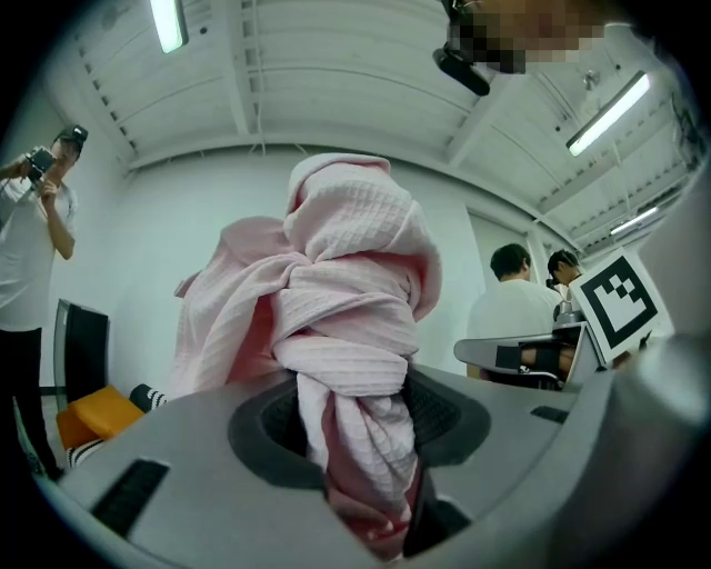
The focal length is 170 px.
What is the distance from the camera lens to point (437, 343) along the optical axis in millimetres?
980

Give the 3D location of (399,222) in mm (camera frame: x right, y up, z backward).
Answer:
(26, 37, -98)

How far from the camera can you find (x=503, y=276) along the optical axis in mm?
685

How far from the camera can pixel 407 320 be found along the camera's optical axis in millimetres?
96

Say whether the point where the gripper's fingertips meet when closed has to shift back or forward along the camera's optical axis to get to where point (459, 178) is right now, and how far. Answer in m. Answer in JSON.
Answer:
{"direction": "forward", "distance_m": 1.269}

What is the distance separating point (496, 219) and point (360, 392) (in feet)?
8.259

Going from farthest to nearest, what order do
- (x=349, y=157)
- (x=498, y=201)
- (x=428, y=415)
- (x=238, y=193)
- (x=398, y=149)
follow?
1. (x=498, y=201)
2. (x=398, y=149)
3. (x=238, y=193)
4. (x=349, y=157)
5. (x=428, y=415)

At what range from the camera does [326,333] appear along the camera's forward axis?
3.62 inches

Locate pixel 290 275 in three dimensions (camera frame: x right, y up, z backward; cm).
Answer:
(-4.2, 0.5, -10.2)

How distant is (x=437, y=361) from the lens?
0.948 metres

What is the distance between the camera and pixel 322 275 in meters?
0.098

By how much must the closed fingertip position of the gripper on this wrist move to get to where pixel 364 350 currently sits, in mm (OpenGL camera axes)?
(-4, 17, 24)

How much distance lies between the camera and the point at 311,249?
4.18 inches

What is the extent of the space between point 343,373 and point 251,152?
6.094ft

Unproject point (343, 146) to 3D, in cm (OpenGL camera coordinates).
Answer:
(-11.0, 113.6, -116.7)

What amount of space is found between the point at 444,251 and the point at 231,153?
6.753 ft

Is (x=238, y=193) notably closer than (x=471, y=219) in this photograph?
Yes

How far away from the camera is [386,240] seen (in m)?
0.100

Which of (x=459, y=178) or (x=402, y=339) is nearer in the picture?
(x=402, y=339)

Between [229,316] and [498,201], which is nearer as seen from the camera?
[229,316]

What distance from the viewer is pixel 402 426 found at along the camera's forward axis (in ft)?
0.256

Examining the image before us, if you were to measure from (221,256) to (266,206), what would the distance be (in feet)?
3.799

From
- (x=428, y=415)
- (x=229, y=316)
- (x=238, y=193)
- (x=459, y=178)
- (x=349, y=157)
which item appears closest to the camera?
(x=428, y=415)

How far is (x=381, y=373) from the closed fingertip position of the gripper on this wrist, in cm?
2.9

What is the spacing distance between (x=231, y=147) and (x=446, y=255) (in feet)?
7.135

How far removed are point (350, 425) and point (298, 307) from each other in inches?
2.84

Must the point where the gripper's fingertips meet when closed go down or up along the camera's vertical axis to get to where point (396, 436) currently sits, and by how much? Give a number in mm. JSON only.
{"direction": "down", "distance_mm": 34}
